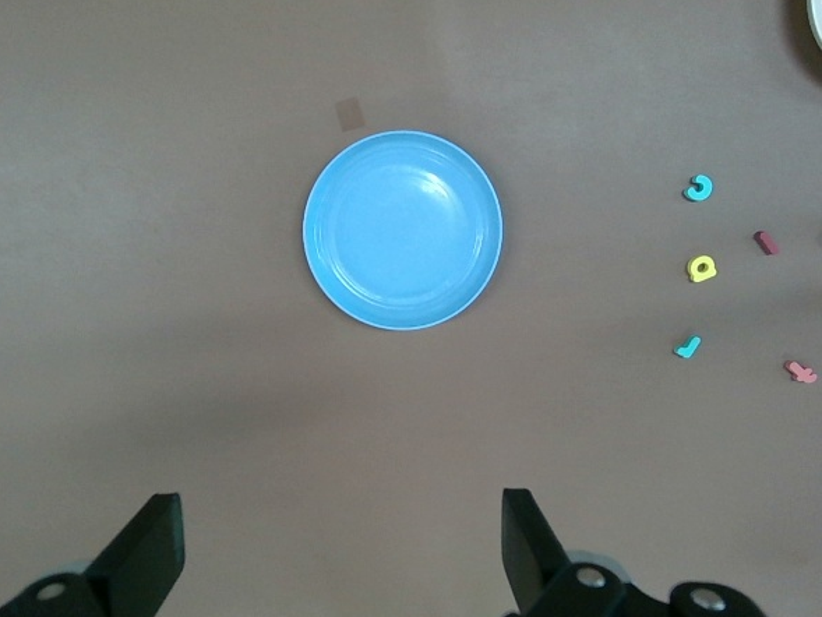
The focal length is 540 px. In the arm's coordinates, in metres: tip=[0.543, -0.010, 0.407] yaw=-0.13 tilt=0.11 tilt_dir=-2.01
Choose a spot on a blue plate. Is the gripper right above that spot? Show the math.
Blue plate: pixel (401, 215)
Going straight down, the gripper lands at: (382, 285)
Error right in the picture ~ 0.020 m
Error up in the picture ~ 0.071 m
Picture right, in the arm's axes = (cos(yaw), sin(yaw)) = (cos(-0.13), sin(-0.13)) = (0.992, -0.130)
Picture up, in the arm's axes = (-sin(yaw), cos(yaw)) = (0.130, 0.992)
Move = error right * picture right + error up * picture up = 0.020 * (0.992, -0.130) + 0.071 * (0.130, 0.992) = (0.029, 0.068) m
New position = tip + move = (0.543, -0.010) + (0.029, 0.068) = (0.572, 0.058) m
Length of the move = sqrt(0.029**2 + 0.068**2) = 0.074 m
Lined up (within 0.02 m)? 0.074 >= 0.02, so no
